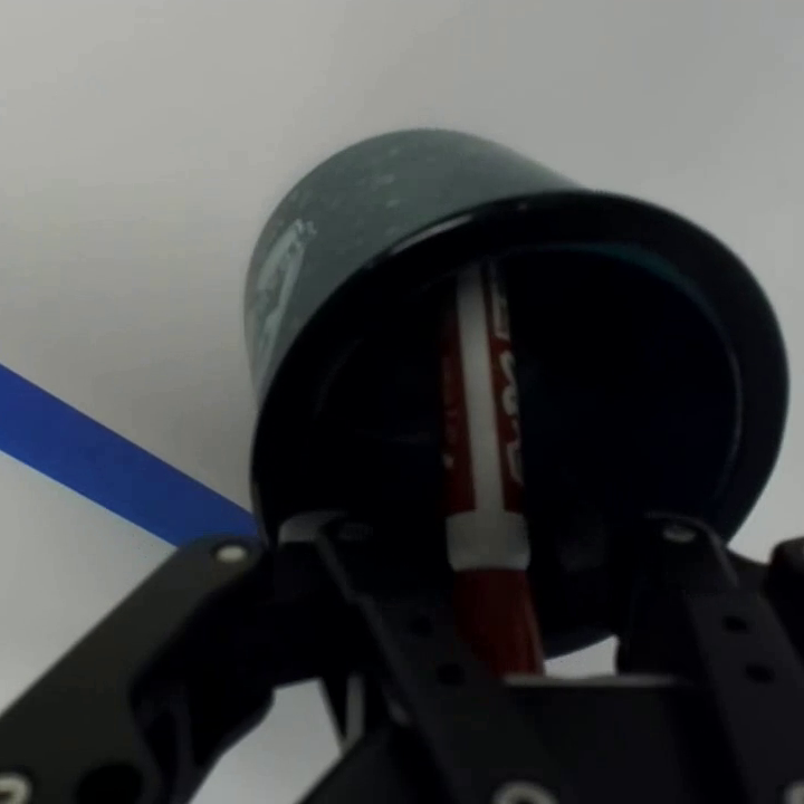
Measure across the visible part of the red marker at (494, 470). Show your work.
Real span ~ 1.4 cm
Endpoints: (450, 475), (520, 468)
Span in the image = sqrt((520 - 450)**2 + (475 - 468)**2) = 70 px
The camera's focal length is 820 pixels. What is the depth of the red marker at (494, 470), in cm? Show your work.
Distance = focal length * real span / span in the image = 820 * 1.4 / 70 = 16.4 cm
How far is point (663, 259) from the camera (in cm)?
13.8
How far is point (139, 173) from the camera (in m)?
0.208
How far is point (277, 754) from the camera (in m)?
0.316
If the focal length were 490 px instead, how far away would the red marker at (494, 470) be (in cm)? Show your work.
Distance = focal length * real span / span in the image = 490 * 1.4 / 70 = 9.8 cm
